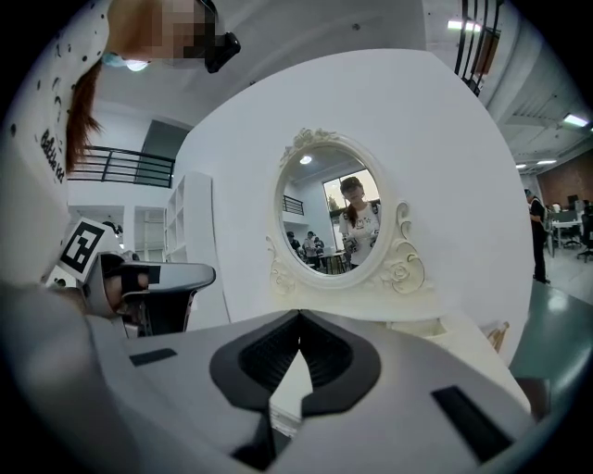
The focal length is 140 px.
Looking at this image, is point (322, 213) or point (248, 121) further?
point (248, 121)

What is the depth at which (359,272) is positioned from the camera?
0.465 meters

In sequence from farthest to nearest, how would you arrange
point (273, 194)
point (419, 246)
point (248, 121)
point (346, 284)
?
point (248, 121), point (273, 194), point (346, 284), point (419, 246)

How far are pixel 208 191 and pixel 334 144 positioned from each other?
114.4 centimetres

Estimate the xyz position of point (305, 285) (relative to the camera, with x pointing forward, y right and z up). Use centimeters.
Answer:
(60.0, 2.7, -20.4)

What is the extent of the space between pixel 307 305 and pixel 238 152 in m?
1.104

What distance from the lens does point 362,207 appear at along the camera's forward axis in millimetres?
487

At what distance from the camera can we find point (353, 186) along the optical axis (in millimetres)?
502

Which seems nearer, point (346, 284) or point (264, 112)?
point (346, 284)

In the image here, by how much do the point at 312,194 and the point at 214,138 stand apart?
4.742 feet

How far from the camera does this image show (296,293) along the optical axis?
2.060ft

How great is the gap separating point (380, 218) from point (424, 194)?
0.573 feet

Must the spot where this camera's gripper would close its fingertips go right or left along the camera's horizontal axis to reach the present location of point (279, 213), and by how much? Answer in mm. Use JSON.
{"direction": "left", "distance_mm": 91}

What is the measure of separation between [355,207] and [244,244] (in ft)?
2.229

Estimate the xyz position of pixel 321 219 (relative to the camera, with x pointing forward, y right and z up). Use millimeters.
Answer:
(586, 97, 84)

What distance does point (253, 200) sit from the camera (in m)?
0.789

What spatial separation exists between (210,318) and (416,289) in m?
1.322

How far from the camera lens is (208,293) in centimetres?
97.1

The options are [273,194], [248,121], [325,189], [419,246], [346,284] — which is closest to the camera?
[419,246]

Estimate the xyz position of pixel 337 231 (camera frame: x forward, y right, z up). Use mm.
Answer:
(548, 154, 31)

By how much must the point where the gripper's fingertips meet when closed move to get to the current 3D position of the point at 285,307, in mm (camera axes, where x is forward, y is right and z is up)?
(557, -60, -291)

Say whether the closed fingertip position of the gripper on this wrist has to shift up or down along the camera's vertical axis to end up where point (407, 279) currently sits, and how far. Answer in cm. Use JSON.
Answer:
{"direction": "down", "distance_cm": 7.7}

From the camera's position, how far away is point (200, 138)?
1472mm

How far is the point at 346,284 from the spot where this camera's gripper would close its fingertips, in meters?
0.441

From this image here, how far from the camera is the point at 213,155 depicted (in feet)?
3.759

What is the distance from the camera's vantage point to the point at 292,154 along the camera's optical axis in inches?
23.33

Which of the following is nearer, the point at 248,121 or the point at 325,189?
the point at 325,189
